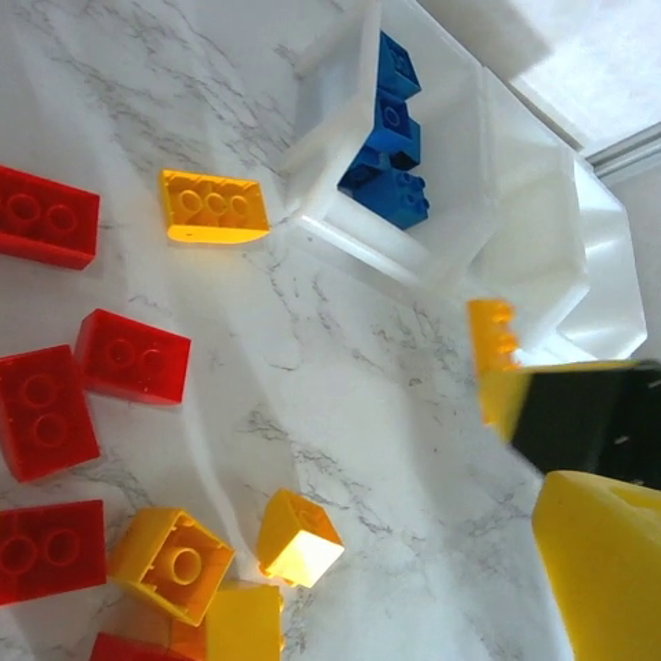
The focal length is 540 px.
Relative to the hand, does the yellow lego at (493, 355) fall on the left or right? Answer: right
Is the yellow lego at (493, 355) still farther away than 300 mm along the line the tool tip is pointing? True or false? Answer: false
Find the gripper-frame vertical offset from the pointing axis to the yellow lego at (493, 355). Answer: 72 mm down
